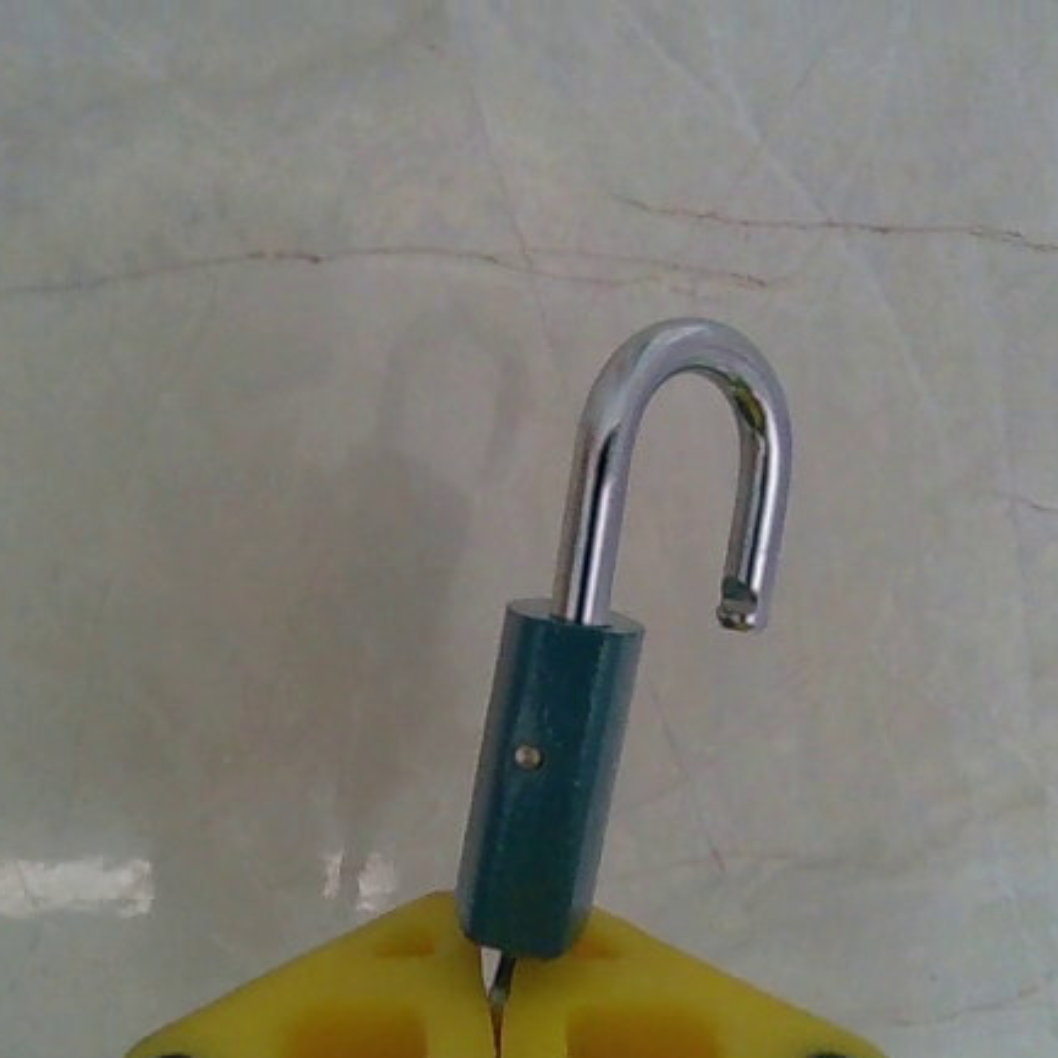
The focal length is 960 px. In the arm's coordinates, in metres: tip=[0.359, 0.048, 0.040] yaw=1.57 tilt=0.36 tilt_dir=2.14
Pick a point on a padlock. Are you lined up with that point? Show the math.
Padlock: pixel (548, 783)
Where the gripper would land: (425, 816)
Gap right in the picture ≈ -0.002 m
Gap up in the picture ≈ 0.027 m
Picture right, in the arm's axes = (cos(yaw), sin(yaw)) = (cos(1.57), sin(1.57)) = (0.001, 1.000)
Picture up, in the arm's axes = (-sin(yaw), cos(yaw)) = (-1.000, 0.001)
Move = gap right × picture right + gap up × picture up = -0.002 × (0.001, 1.000) + 0.027 × (-1.000, 0.001) = (-0.027, -0.002) m
Goal = tip + move = (0.359, 0.048) + (-0.027, -0.002) = (0.332, 0.046) m
Length of the move = √((-0.027)² + (-0.002)²) = 0.027 m
Lined up (within 0.02 m)? 0.027 ≥ 0.02, so no
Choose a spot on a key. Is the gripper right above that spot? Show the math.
Key: pixel (494, 976)
Where the gripper would land: (425, 816)
Gap right in the picture ≈ -0.005 m (as if seen from straight overhead; perspective puts the point's pixel right of the landing spot)
Gap up in the picture ≈ 0.009 m (as if seen from straight overhead; perspective puts the point's pixel below the landing spot)
Picture right, in the arm's axes = (cos(yaw), sin(yaw)) = (cos(1.57), sin(1.57)) = (0.001, 1.000)
Picture up, in the arm's axes = (-sin(yaw), cos(yaw)) = (-1.000, 0.001)
Move = gap right × picture right + gap up × picture up = -0.005 × (0.001, 1.000) + 0.009 × (-1.000, 0.001) = (-0.009, -0.005) m
Goal = tip + move = (0.359, 0.048) + (-0.009, -0.005) = (0.350, 0.043) m
Length of the move = √((-0.009)² + (-0.005)²) = 0.010 m
Lined up (within 0.02 m)? 0.010 < 0.02, so yes
